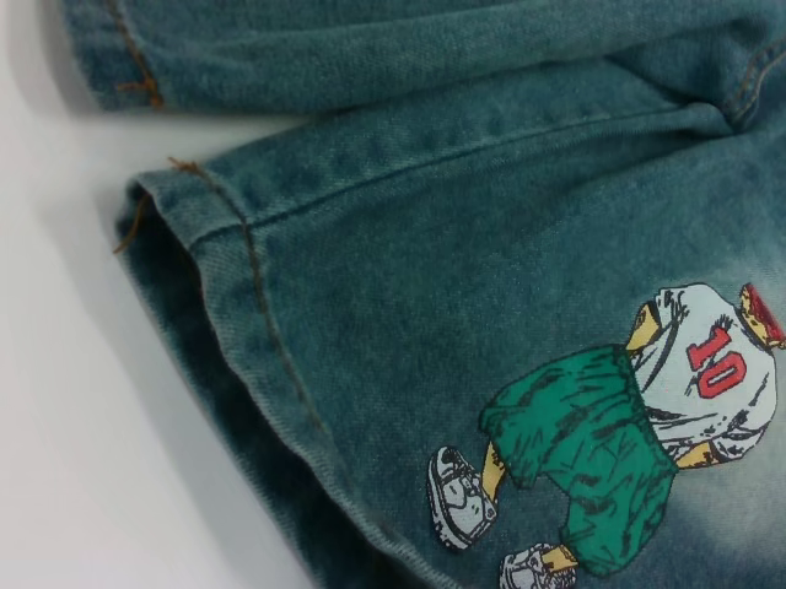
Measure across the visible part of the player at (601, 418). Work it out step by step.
Physical size ≈ 5.5 cm
Edge pixels: (550, 363), (668, 490)
Size in the image = sqrt((668 - 550)^2 + (490 - 363)^2) = 173 px
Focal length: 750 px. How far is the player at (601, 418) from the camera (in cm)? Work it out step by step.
Distance = focal length * physical size / size in the image = 750 * 5.5 / 173 = 23.8 cm
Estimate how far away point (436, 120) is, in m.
0.23
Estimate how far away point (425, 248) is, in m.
0.22
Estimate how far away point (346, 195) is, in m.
0.20
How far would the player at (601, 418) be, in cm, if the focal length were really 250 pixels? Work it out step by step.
Distance = focal length * physical size / size in the image = 250 * 5.5 / 173 = 7.9 cm
